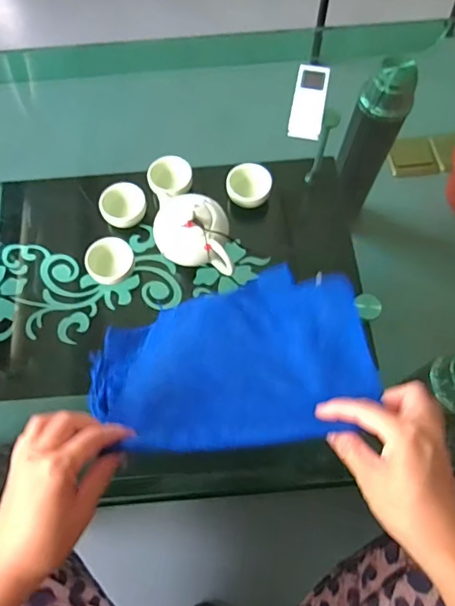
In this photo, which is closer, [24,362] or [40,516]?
[40,516]

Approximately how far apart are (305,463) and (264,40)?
0.650 metres

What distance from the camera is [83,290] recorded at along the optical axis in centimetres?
75.6

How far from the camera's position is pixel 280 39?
29.32 inches

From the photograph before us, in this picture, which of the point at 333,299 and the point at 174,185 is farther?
the point at 174,185

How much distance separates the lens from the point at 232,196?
62.0 centimetres

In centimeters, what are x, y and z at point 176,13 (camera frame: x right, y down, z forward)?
(-17.3, -97.5, 156.4)

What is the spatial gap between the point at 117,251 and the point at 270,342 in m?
0.228

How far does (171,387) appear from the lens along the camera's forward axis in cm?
46.4

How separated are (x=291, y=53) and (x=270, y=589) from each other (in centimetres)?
86.9

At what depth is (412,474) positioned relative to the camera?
33.2cm

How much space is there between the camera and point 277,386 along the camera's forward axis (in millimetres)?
443

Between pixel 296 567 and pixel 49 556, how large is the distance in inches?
21.84

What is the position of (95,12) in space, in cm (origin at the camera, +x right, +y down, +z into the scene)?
(-43.8, -96.0, 153.1)

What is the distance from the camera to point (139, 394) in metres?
0.461

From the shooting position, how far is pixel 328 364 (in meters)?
0.444

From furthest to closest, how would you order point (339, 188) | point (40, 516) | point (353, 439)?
point (339, 188) → point (353, 439) → point (40, 516)

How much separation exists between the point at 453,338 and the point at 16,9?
5.411ft

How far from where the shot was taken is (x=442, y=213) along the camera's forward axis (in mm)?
1110

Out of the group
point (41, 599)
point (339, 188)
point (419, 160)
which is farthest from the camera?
point (419, 160)

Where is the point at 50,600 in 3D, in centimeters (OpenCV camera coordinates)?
(-17.2, 28.9, 46.7)

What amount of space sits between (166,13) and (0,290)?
126.0 cm

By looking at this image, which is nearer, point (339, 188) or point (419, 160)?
point (339, 188)
